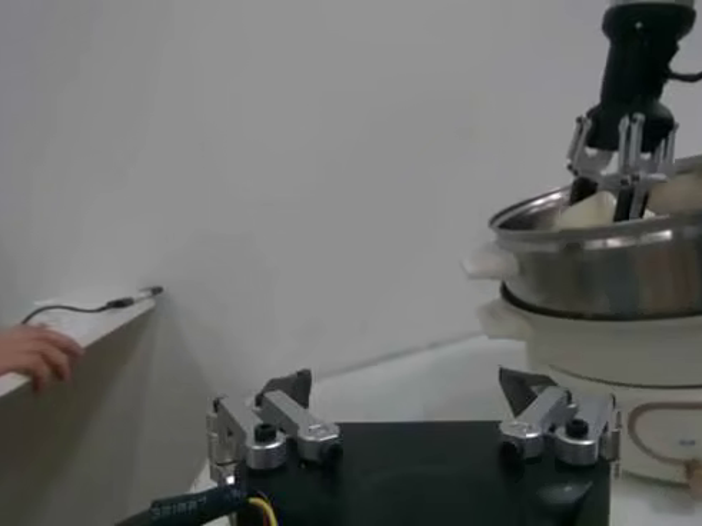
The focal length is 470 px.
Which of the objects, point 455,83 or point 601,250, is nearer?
point 601,250

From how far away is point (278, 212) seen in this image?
765 mm

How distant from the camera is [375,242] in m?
0.761

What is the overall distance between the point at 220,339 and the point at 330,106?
0.425m

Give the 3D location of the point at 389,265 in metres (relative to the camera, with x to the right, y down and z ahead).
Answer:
(0.064, 0.004, 0.766)

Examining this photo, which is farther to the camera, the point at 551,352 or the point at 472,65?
the point at 472,65

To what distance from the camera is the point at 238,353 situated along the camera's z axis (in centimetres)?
81.7

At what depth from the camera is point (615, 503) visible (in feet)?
1.138

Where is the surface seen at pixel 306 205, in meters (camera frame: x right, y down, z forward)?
(-0.069, -0.092, 0.759)

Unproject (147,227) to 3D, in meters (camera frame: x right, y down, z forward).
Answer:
(-0.330, -0.057, 0.789)

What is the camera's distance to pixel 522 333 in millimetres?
417

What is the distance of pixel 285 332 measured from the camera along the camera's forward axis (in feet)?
2.635

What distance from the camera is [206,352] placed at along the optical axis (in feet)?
2.695

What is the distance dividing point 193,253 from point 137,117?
0.742 ft

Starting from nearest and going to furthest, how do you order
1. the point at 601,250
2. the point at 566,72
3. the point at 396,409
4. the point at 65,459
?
the point at 601,250 < the point at 396,409 < the point at 566,72 < the point at 65,459

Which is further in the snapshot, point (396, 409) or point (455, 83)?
point (455, 83)

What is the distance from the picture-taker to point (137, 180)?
77.5cm

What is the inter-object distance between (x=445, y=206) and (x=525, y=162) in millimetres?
140

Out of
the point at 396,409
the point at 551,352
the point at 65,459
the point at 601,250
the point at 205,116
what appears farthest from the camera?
the point at 65,459

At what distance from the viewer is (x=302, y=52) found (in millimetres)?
714

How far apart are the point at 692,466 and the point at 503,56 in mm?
585

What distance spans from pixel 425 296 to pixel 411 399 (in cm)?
19.8

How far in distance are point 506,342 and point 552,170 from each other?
0.275 m
